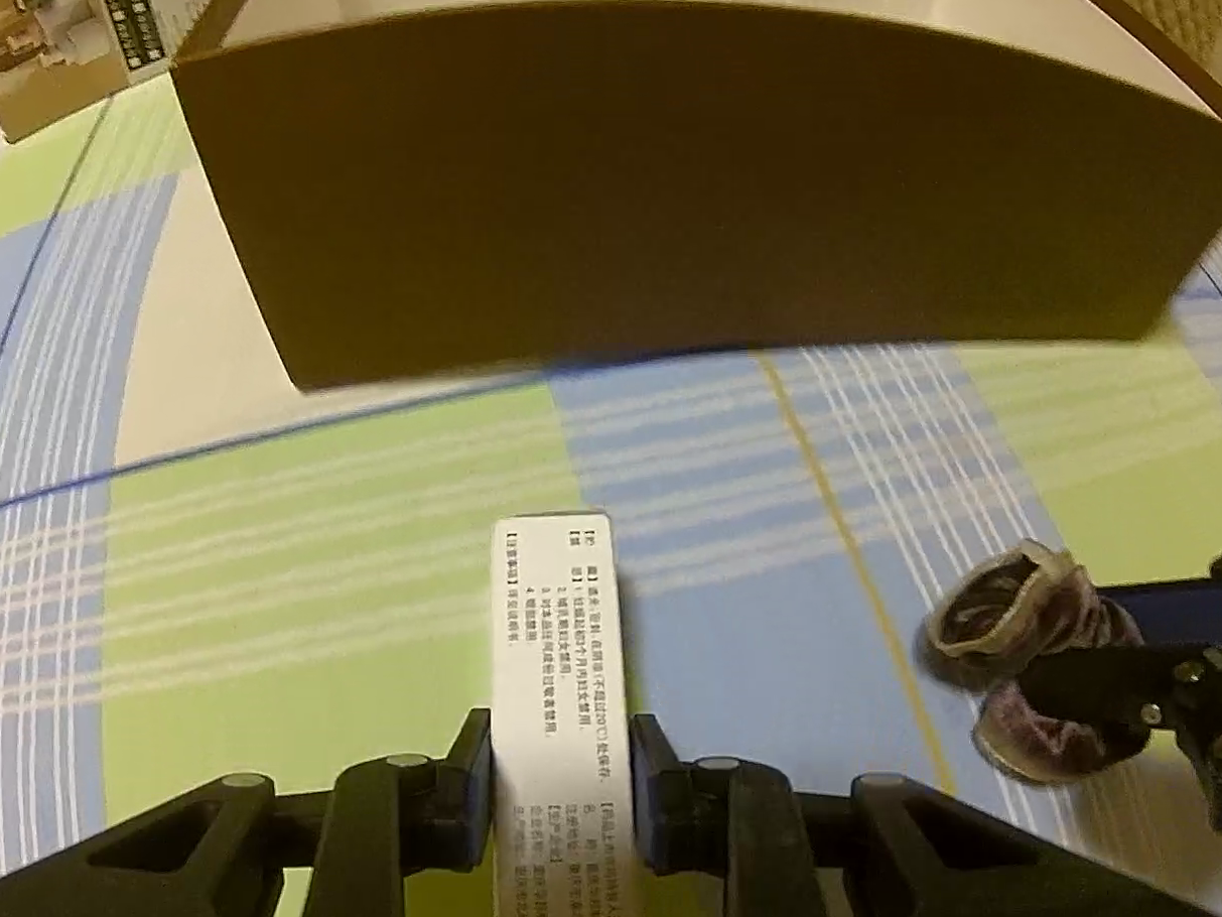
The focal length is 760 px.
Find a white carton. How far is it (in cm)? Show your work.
Position in the image: (558, 672)
Endpoints: (492, 729), (628, 720)
Span in the image = sqrt((628 - 492)^2 + (729 - 720)^2) = 136 px
Actual span ≈ 2.5 cm
Distance = focal length * actual span / span in the image = 760 * 2.5 / 136 = 14.0 cm
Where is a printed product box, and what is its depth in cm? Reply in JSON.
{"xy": [74, 17], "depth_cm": 26.9}
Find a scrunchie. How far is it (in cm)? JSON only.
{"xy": [1064, 613], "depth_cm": 15.2}
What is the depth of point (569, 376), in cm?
23.2
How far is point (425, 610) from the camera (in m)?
0.196
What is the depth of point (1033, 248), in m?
0.199
